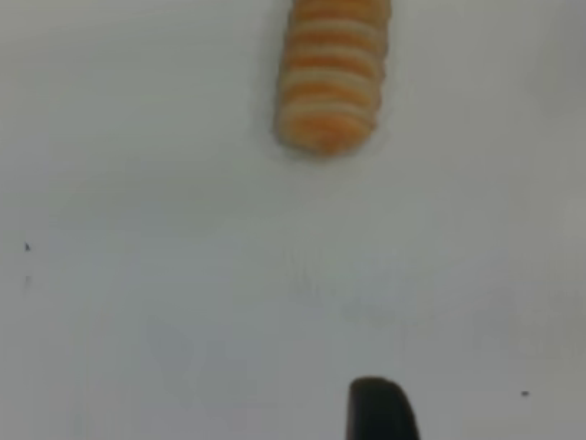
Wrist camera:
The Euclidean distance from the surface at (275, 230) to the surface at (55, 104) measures 163 millimeters.
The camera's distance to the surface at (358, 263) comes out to 528 millimeters.
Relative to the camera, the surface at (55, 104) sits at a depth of 556 millimeters.
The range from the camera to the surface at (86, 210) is 529 millimeters.
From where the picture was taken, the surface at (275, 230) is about 532 millimeters away.
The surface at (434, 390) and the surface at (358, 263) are 85 millimeters apart.
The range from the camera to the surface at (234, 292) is 516 millimeters.
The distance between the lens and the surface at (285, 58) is 545 millimeters.
